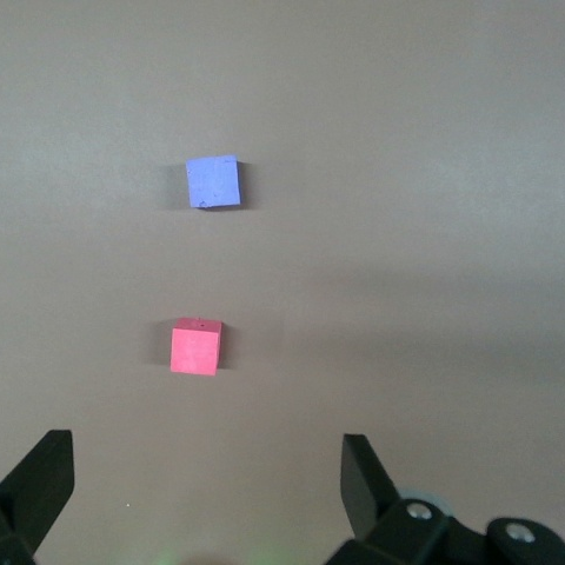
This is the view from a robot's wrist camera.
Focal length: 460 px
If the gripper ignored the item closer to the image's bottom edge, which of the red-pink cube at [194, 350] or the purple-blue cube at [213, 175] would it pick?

The purple-blue cube.

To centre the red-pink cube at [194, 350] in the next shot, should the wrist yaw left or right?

Left.

